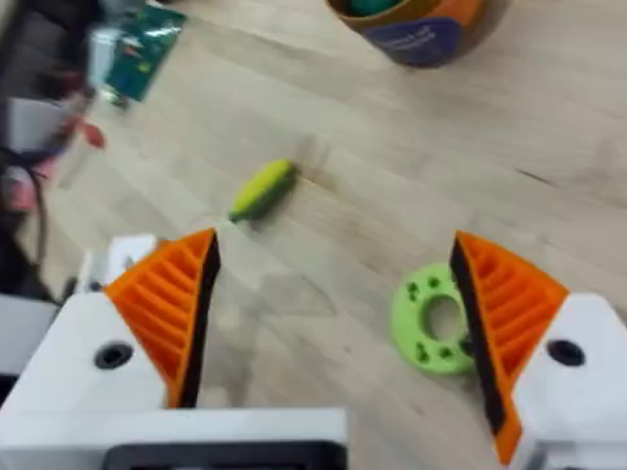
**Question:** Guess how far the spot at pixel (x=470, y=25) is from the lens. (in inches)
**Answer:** 17.5 in

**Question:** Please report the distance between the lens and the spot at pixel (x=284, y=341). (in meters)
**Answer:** 0.490 m

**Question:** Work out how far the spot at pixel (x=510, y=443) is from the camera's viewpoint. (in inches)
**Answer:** 4.2 in

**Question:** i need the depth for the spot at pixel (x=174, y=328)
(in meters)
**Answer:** 0.127 m

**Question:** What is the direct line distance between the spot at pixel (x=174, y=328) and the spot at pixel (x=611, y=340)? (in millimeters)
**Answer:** 112 mm

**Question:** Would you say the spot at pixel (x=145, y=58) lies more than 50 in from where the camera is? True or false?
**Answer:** false

